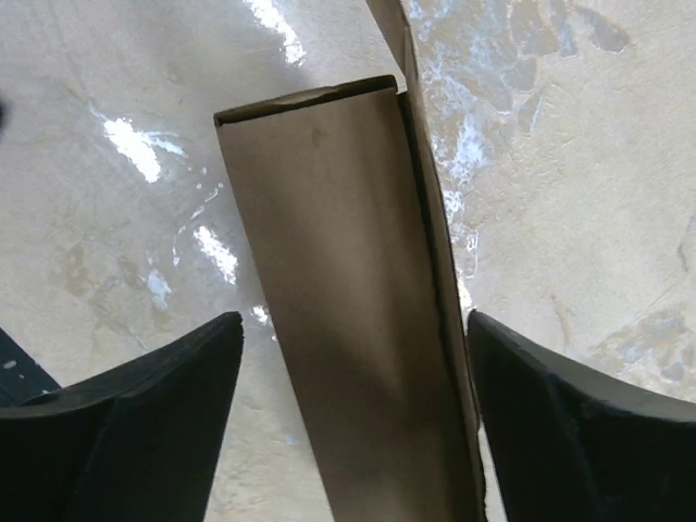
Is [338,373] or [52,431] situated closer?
[52,431]

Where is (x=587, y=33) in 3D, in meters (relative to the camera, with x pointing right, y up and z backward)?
(0.116, 0.117, -0.212)

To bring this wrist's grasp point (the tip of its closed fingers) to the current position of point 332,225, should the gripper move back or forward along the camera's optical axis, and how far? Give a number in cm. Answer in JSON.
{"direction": "back", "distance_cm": 2.9}

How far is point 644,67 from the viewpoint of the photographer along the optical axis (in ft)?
0.717

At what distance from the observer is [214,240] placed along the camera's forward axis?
0.691 ft

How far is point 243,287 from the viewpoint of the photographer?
217 mm

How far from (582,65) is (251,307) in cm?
20.8

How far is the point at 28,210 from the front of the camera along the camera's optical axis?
19.8 centimetres

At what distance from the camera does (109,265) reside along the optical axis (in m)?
0.207

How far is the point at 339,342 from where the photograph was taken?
0.427ft

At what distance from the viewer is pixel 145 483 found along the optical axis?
0.081 metres

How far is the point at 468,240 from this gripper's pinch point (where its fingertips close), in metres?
0.102

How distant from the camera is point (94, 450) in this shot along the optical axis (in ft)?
0.216

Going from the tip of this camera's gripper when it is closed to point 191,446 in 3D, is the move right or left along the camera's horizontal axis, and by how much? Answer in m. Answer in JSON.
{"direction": "left", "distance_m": 0.039}

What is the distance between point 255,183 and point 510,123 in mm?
153

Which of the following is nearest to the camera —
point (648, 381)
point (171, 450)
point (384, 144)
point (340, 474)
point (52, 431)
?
point (52, 431)

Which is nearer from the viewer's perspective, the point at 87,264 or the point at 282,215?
the point at 282,215

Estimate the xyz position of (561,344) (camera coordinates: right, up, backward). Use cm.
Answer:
(11.8, -4.4, -24.4)

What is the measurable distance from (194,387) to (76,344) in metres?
0.147

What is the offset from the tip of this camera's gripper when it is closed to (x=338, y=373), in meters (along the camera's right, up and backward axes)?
(-0.004, -0.015, 0.016)

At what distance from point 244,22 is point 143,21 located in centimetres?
4.4

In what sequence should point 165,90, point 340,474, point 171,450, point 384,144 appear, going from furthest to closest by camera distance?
1. point 165,90
2. point 340,474
3. point 384,144
4. point 171,450

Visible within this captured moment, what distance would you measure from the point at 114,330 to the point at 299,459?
121 millimetres

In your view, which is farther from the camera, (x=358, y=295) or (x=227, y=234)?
(x=227, y=234)

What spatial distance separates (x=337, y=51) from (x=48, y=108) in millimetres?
134

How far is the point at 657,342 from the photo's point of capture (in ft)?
0.825

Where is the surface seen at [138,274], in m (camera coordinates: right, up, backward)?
(-0.107, -0.003, -0.209)
